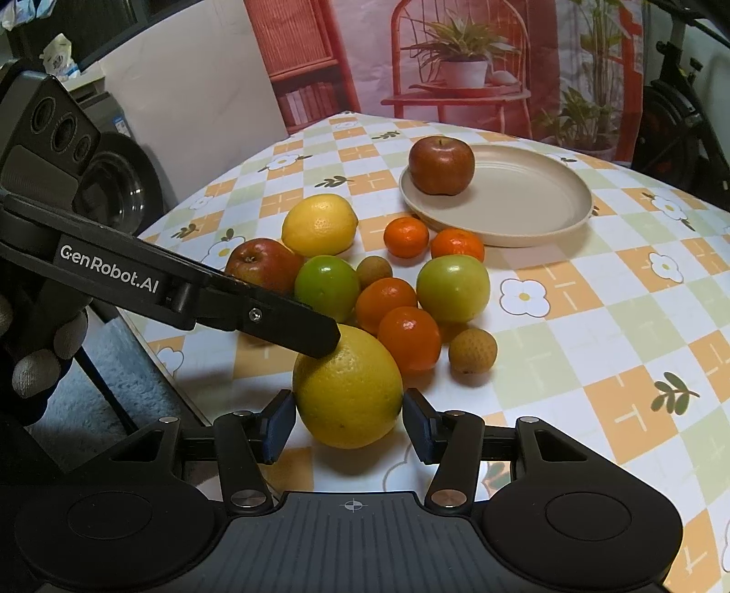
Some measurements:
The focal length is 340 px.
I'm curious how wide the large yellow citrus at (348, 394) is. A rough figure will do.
5cm
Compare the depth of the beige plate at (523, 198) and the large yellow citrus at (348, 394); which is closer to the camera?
the large yellow citrus
